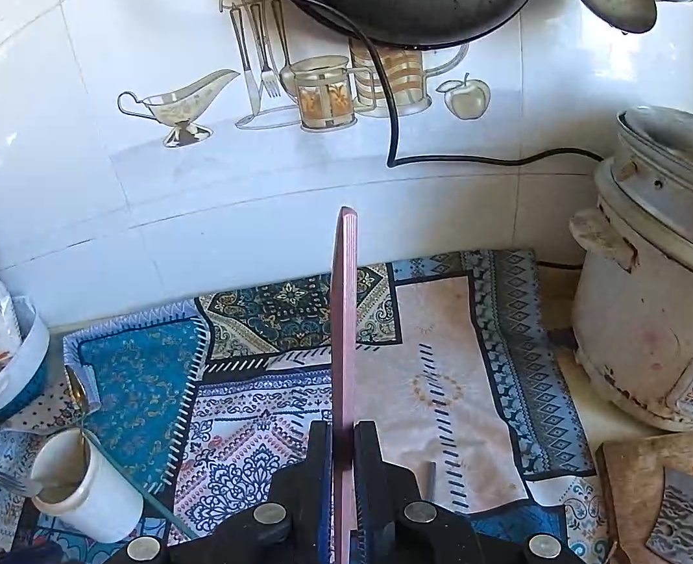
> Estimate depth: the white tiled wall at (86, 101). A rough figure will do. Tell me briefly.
328 mm.
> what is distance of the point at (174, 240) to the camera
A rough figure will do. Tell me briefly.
It's about 441 mm away.
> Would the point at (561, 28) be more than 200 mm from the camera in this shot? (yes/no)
Yes.
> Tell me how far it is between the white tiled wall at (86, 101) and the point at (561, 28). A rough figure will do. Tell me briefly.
484 mm
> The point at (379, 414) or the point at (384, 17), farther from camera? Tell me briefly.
The more distant is the point at (379, 414).
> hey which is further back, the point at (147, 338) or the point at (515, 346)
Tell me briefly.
The point at (147, 338) is the more distant one.
